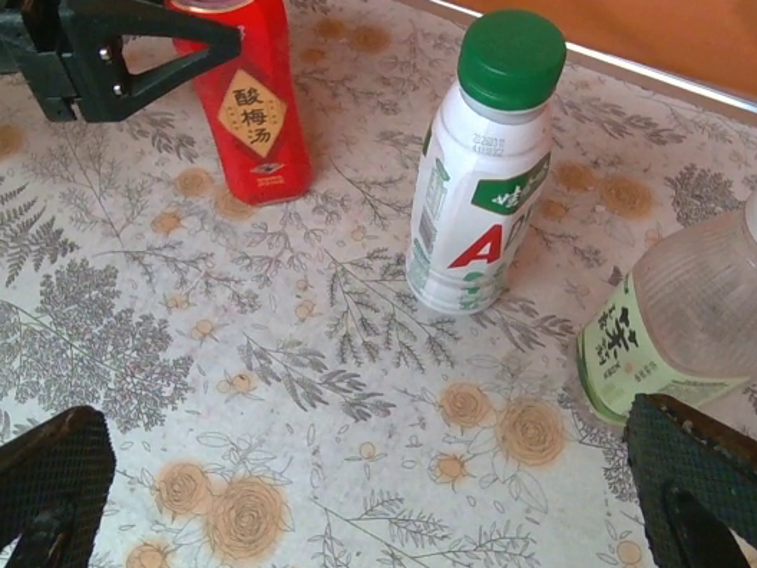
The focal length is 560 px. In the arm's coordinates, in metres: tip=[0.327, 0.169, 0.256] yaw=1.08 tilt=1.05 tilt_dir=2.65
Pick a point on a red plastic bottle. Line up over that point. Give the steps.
Red plastic bottle: pixel (248, 108)
Spot straight below the gripper: (370, 547)
Offset right in the picture ≈ -0.069 m
Offset up in the picture ≈ 0.222 m
Picture right, in the arm's axes = (cos(yaw), sin(yaw)) = (cos(1.08), sin(1.08)) = (0.471, 0.882)
Picture up, in the arm's axes = (-sin(yaw), cos(yaw)) = (-0.882, 0.471)
Move = offset right × picture right + offset up × picture up = -0.069 × (0.471, 0.882) + 0.222 × (-0.882, 0.471) = (-0.228, 0.044) m
Goal = tip + move = (0.327, 0.169) + (-0.228, 0.044) = (0.099, 0.213) m
Length of the move = √((-0.228)² + 0.044²) = 0.232 m
Lined up before the move (within 0.02 m)? 0.232 ≥ 0.02, so no
